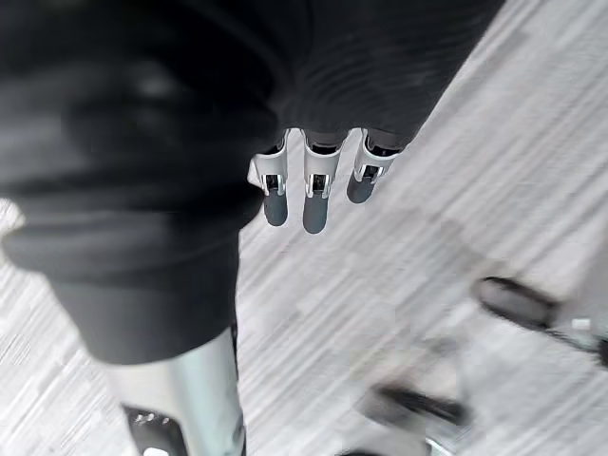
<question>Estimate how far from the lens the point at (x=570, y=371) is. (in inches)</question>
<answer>17.4 inches</answer>
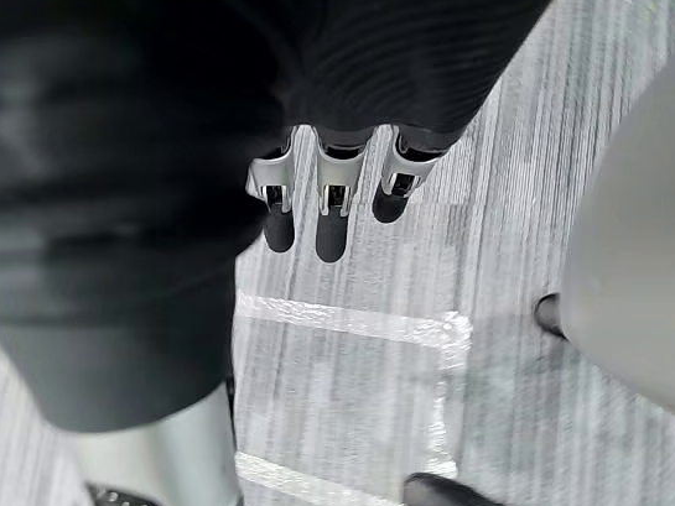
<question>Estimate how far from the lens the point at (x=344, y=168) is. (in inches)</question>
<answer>5.2 inches</answer>
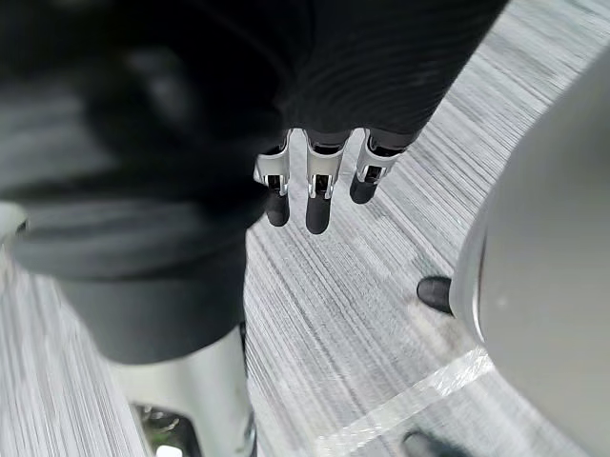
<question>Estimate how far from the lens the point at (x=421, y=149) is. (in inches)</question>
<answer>22.7 inches</answer>
